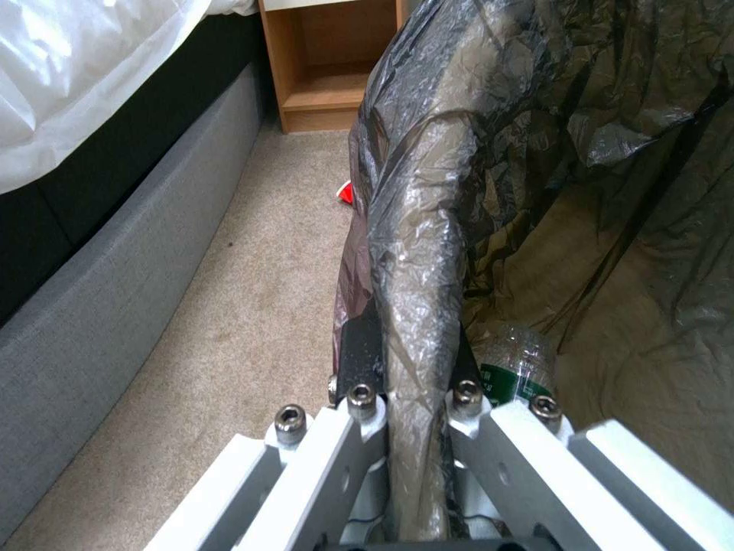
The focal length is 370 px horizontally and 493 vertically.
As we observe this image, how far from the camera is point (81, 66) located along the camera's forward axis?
511mm

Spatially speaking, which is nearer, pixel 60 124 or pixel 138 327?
pixel 60 124

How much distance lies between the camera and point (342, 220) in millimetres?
832

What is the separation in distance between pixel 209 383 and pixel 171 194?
281 mm

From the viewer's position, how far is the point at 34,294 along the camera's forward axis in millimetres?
512

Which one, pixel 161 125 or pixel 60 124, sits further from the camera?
pixel 161 125

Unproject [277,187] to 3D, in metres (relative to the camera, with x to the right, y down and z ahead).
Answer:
(-0.216, -0.175, 0.928)

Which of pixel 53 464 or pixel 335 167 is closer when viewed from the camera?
pixel 53 464

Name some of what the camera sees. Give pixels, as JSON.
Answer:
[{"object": "plastic bottle", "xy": [514, 361]}]

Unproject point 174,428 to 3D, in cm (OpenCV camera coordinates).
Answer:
(-29.2, 17.1, 57.1)

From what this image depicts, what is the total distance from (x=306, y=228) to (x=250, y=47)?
420mm

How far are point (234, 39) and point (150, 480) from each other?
0.737m

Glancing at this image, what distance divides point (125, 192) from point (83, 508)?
37.0 centimetres

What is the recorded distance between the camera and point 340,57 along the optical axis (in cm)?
121.1

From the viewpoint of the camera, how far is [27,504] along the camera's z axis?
0.511m

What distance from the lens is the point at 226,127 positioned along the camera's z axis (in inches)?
33.59

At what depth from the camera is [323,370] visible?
1.992 feet

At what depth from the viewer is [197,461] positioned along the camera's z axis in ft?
1.750
